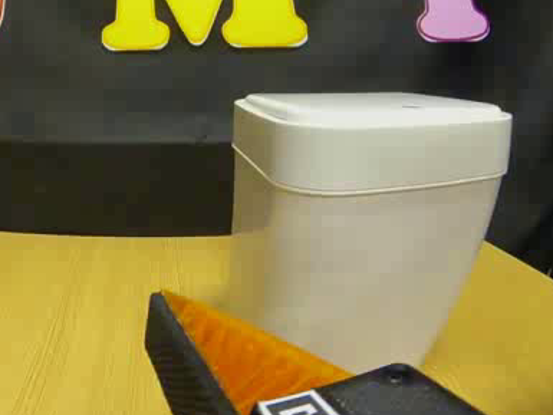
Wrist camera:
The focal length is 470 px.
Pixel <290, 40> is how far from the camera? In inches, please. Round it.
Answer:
26in
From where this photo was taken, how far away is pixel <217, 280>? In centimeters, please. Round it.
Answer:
57cm
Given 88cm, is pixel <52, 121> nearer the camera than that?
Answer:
yes
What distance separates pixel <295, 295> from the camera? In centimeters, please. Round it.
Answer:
30cm
